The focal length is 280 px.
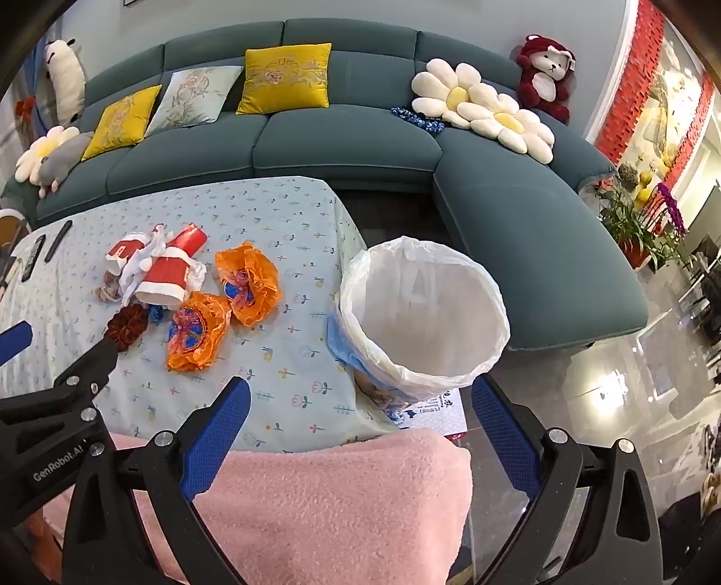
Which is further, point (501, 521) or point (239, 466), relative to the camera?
point (501, 521)

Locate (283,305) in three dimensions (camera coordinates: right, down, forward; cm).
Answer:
(-11.4, 0.3, 39.5)

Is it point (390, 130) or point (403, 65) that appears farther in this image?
point (403, 65)

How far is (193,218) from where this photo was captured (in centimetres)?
49.1

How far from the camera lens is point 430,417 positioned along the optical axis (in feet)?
1.83

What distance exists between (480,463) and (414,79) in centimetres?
168.2

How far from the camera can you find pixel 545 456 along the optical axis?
0.06 m

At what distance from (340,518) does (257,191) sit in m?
0.61

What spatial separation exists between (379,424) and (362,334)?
131 millimetres

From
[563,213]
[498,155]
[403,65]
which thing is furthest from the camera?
[403,65]

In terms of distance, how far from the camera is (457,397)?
593 millimetres

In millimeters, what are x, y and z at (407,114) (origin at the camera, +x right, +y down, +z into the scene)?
(201, -844, 1033)

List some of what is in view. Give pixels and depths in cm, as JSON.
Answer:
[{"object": "white plastic bag", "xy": [424, 311], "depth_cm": 55.3}]

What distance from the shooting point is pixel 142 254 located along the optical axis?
1.243 ft

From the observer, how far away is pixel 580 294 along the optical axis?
56.2cm

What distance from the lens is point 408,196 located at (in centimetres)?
134.3

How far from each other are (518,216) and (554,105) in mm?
1350

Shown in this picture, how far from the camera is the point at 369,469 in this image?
0.762 feet
